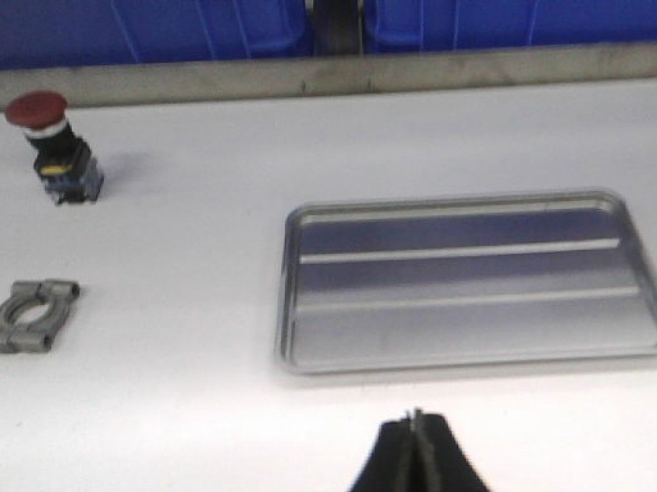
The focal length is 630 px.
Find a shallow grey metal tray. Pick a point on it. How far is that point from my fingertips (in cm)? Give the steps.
Where the fingertips would meet: pixel (419, 466), depth ≈ 11.7 cm
Shallow grey metal tray: pixel (490, 281), depth ≈ 40.8 cm
Forward = object depth − fingertip depth = 40.8 − 11.7 = 29.1 cm
Right of the fingertips ≈ 5.4 cm
Down from the fingertips ≈ -4.0 cm
Straight-line distance = √(forward² + right² + down²) = √(29.1² + 5.4² + (-4.0)²) = 29.9 cm
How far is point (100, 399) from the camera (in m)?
0.359
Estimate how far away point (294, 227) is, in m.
0.442
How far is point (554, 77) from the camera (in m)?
0.563
